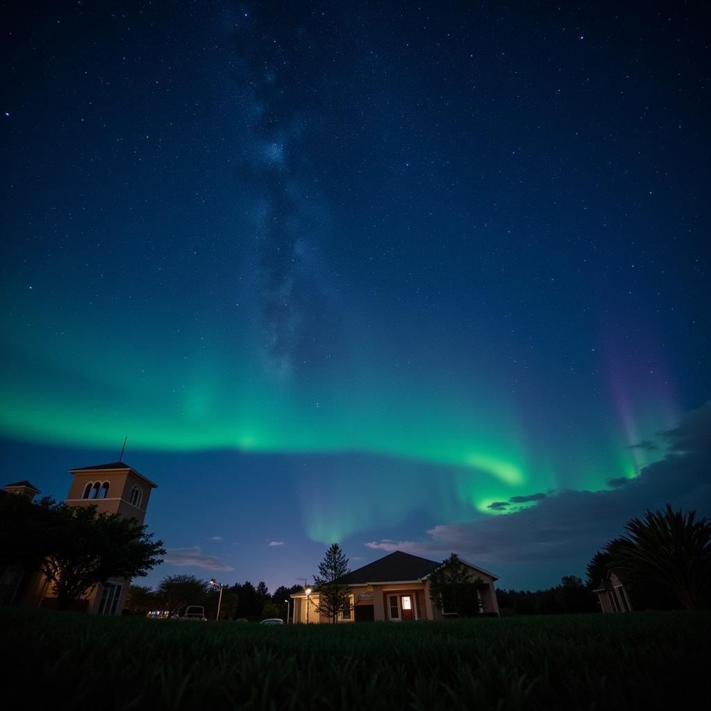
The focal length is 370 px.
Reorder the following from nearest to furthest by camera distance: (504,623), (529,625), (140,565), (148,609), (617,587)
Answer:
(529,625) → (504,623) → (140,565) → (617,587) → (148,609)

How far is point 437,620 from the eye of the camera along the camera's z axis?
8969 millimetres

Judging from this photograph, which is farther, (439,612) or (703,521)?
(439,612)

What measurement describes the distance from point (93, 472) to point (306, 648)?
141 ft

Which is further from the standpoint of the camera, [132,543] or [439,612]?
[439,612]

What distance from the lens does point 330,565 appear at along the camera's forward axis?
3050 cm

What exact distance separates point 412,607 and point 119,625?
1474 inches

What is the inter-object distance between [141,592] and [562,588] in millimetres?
74025

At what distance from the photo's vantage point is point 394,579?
34969 mm

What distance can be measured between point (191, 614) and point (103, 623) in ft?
155

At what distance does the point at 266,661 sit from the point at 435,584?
26761 mm

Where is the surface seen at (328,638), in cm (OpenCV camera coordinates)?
(-28, 298, 394)

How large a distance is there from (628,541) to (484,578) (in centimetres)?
2840

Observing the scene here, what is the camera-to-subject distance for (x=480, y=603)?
2427 centimetres

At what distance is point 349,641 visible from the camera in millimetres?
3672

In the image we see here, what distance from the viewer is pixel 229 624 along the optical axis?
20.9 feet

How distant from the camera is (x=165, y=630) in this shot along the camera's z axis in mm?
3998

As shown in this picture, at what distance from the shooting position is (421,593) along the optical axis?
34.8m

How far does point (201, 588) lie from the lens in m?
72.6

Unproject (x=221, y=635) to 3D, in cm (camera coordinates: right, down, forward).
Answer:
(-131, 275, 367)

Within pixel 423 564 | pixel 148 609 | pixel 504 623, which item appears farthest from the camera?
pixel 148 609

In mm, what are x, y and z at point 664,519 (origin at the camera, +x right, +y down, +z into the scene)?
(8495, 4491, 10266)
